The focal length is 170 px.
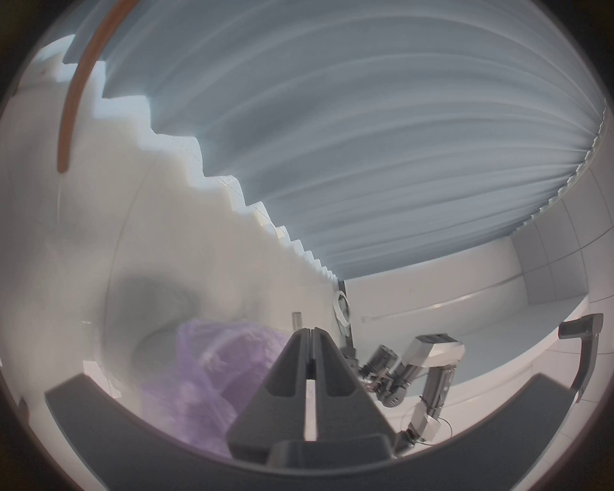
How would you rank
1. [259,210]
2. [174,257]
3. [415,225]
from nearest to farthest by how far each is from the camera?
[174,257], [259,210], [415,225]

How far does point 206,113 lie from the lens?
0.31m

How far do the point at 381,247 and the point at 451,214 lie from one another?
558mm

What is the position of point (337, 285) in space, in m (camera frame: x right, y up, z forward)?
(0.413, -0.536, 2.183)

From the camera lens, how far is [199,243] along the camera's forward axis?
41.8 centimetres

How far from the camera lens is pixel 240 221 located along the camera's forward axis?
62.0 cm

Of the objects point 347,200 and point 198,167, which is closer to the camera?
point 198,167

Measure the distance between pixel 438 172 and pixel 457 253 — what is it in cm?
193.3

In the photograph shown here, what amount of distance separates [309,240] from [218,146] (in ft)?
2.49

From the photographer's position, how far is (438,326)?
5.438ft

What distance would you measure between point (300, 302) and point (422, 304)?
5.859ft

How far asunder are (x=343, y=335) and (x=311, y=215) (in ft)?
5.90

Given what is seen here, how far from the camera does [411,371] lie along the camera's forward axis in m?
0.30

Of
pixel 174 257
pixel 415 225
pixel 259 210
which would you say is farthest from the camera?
pixel 415 225

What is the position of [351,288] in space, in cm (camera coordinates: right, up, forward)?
(61.0, -57.8, 218.8)

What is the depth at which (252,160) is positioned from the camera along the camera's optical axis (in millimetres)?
495

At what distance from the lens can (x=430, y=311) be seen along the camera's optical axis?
1.75 m

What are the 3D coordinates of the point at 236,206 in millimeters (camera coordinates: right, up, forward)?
(-274, 158, 614)

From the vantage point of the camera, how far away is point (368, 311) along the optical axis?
203.6cm

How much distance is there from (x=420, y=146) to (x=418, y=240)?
0.93 metres

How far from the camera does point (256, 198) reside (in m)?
0.61

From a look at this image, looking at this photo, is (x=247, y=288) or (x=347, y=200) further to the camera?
(x=347, y=200)

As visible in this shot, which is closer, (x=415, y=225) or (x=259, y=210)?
(x=259, y=210)
